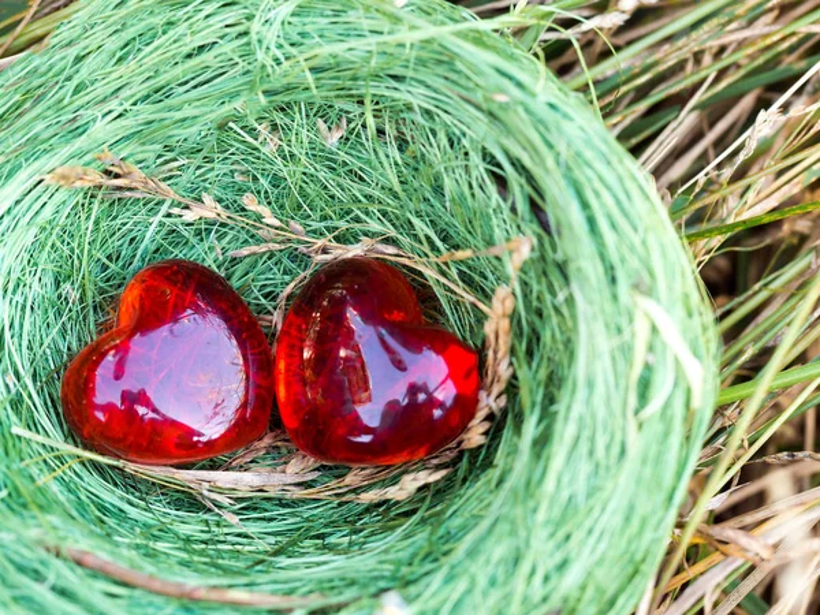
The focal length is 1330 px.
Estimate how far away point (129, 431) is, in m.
0.192
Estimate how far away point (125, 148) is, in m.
0.199
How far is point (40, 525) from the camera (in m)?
0.181
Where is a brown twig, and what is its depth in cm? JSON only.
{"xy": [187, 589], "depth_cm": 17.6}
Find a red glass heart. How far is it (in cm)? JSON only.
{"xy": [174, 371], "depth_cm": 19.2}
